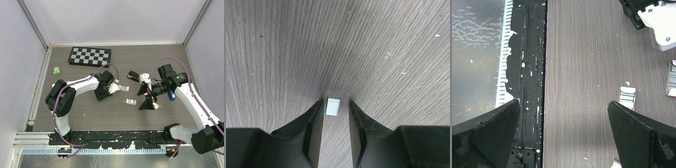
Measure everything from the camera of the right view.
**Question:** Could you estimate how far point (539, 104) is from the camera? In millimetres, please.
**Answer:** Roughly 365 mm.

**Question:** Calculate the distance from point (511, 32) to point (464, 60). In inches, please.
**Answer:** Roughly 6.6 in.

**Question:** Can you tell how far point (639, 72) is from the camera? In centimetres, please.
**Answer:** Roughly 32.3 cm.

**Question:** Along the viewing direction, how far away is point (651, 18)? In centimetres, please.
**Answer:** Roughly 21.9 cm.

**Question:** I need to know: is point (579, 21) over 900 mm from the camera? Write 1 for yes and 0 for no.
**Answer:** 0

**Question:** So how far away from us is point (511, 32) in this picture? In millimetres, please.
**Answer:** Roughly 422 mm.

